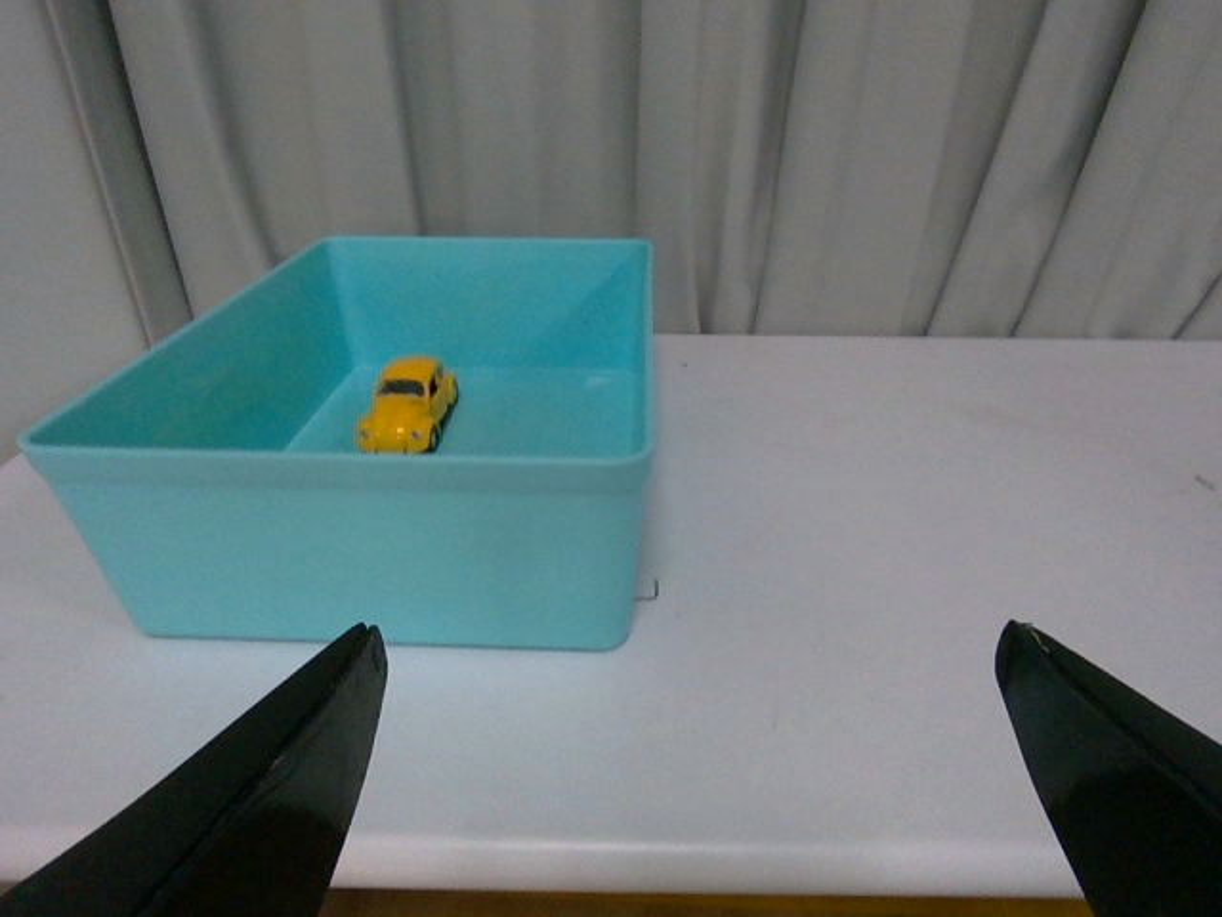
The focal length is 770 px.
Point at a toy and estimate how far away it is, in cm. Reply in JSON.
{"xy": [417, 390], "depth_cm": 50.2}
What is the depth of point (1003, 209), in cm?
59.1
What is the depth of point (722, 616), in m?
0.372
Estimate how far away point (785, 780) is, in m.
0.294
